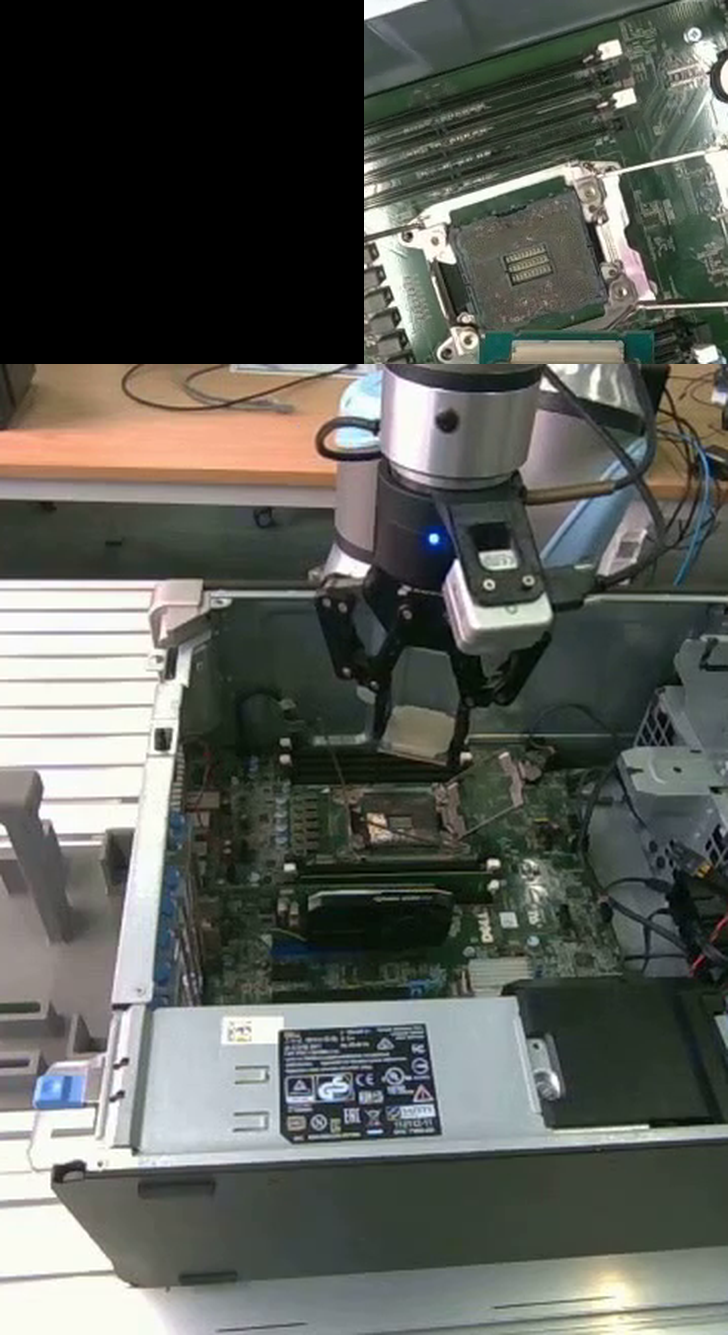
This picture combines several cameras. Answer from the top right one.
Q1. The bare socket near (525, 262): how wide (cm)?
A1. ~6.2 cm.

